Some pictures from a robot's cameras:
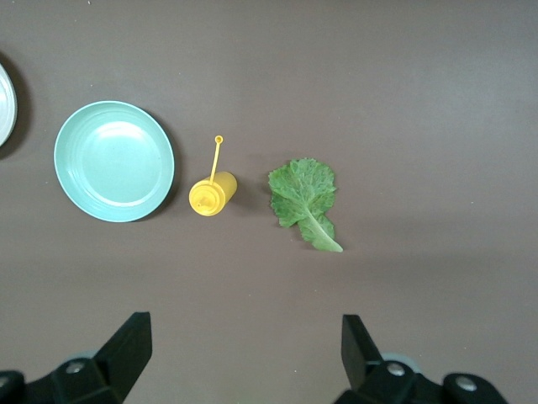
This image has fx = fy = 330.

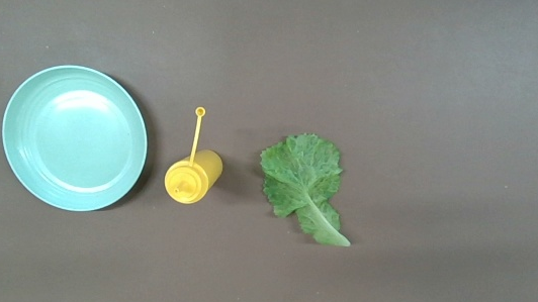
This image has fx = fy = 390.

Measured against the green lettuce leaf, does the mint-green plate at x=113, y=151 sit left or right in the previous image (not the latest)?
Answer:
Left
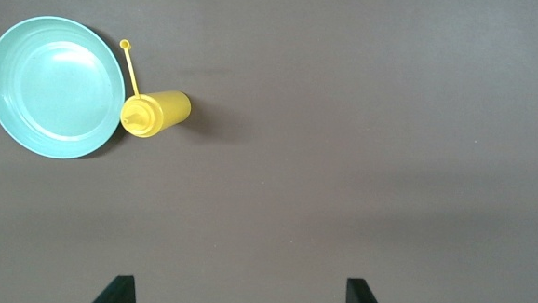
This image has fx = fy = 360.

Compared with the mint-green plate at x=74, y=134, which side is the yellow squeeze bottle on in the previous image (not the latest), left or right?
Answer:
Right
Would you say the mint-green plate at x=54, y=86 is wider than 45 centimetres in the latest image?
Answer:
No
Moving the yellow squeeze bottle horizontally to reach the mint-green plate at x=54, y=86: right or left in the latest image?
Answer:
Left
